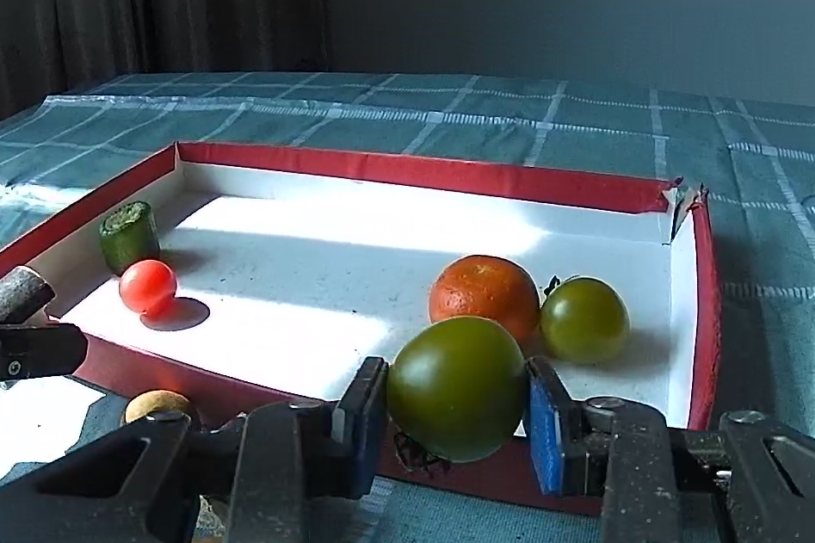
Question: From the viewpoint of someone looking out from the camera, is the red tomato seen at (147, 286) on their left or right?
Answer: left

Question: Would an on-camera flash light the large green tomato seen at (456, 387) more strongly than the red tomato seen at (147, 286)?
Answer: yes

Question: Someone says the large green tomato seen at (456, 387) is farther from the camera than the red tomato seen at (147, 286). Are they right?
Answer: no

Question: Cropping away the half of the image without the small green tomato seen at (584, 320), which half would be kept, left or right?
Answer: right

